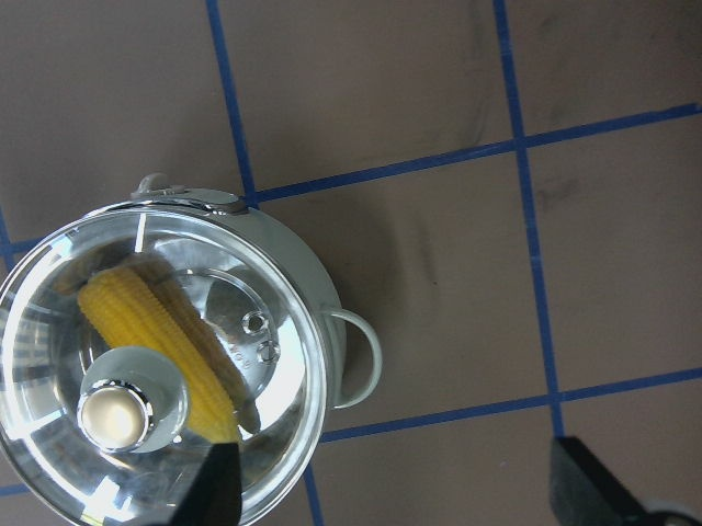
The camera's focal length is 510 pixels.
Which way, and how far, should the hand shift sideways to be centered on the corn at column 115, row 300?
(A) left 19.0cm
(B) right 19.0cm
(A) left 19.0cm
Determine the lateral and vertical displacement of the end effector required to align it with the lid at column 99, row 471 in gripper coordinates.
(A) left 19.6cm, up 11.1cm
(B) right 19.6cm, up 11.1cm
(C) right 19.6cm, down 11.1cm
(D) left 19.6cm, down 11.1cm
(D) left 19.6cm, down 11.1cm
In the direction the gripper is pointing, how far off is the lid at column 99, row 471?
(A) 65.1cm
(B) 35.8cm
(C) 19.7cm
(C) 19.7cm
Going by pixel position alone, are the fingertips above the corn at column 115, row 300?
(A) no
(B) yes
(A) no
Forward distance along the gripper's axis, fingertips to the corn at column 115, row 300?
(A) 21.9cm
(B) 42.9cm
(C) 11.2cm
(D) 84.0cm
(A) 21.9cm
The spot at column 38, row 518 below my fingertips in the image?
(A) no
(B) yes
(B) yes
